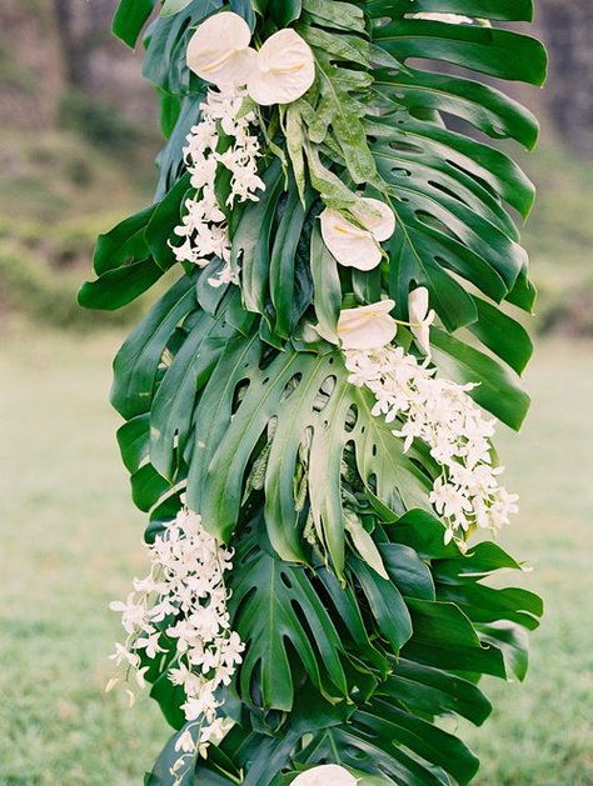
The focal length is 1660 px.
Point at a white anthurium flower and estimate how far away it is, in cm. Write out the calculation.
Position in the image: (282, 70)
Opposite edges: (262, 105), (299, 35)
Apparent span = √((299 − 262)² + (105 − 35)²) = 79 px
Actual span ≈ 11.3 cm
Distance from the camera = focal length × actual span / apparent span = 1660 × 11.3 / 79 = 237.4 cm
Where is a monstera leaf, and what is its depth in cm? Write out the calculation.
Position in the image: (292, 436)
Opposite edges: (199, 406), (424, 501)
Apparent span = √((424 − 199)² + (501 − 406)²) = 244 px
Actual span ≈ 36.4 cm
Distance from the camera = focal length × actual span / apparent span = 1660 × 36.4 / 244 = 247.6 cm
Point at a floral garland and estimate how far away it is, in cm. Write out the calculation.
Position in the image: (184, 622)
Opposite edges: (179, 512), (192, 750)
Apparent span = √((192 − 179)² + (750 − 512)²) = 238 px
Actual span ≈ 35.9 cm
Distance from the camera = focal length × actual span / apparent span = 1660 × 35.9 / 238 = 250.4 cm
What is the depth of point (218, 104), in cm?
239.2
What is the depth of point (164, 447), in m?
2.536
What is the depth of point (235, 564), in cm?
257.1
